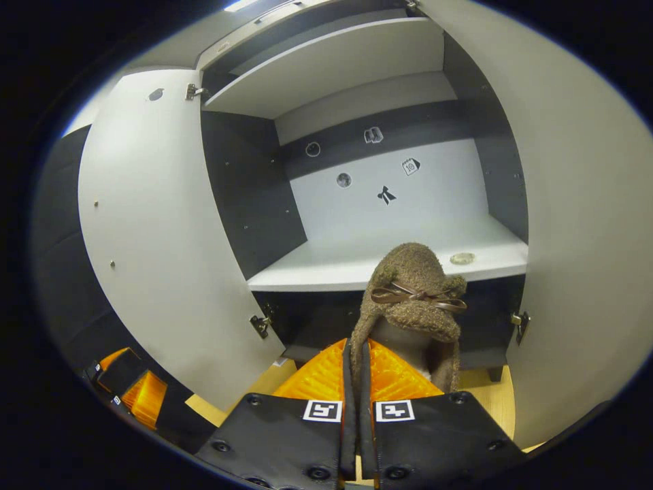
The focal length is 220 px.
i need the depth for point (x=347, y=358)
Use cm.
Depth: 11.0 cm.
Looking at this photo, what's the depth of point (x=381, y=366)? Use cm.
9.9 cm from the camera.
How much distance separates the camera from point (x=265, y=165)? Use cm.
Roughly 50.7 cm from the viewpoint.
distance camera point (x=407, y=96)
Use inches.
Somewhere near 14.6 in.
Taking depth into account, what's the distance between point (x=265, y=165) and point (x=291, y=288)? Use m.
About 0.365 m.
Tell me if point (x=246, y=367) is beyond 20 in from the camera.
no
